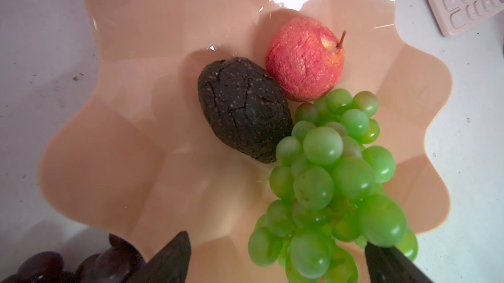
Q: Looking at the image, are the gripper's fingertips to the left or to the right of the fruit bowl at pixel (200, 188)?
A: right
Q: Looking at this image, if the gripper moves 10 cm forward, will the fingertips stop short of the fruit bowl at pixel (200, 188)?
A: no
